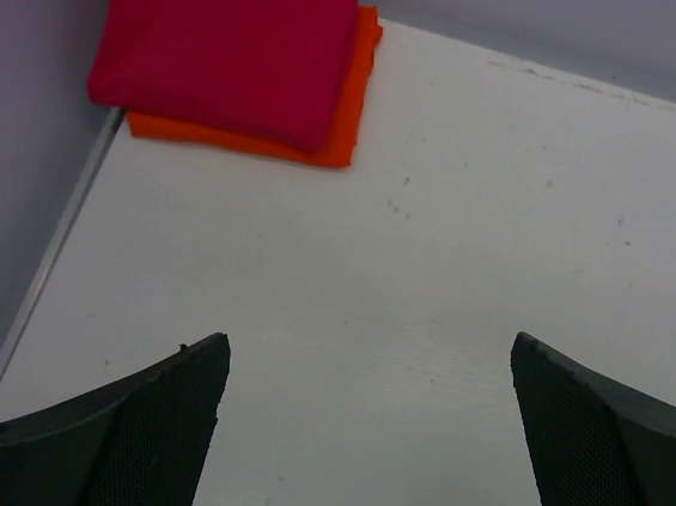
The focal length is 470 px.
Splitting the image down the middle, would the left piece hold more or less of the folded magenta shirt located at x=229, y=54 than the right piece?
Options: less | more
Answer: more
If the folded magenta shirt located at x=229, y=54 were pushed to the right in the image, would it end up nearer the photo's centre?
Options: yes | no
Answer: yes
